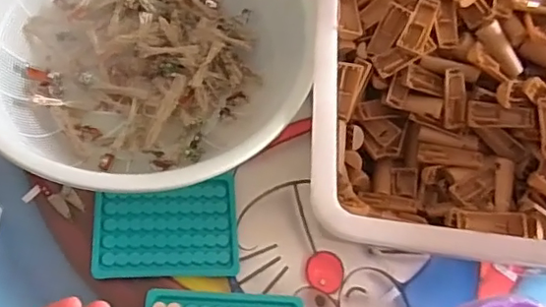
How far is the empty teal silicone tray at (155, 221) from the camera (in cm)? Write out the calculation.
Opposite edges: (93, 226), (237, 226)
Real span ≈ 13.2 cm
Span in pixels = 237 - 93 = 144 px
Focal length ≈ 550 px
Distance from the camera = focal length × real span / span in pixels = 550 × 13.2 / 144 = 50.4 cm
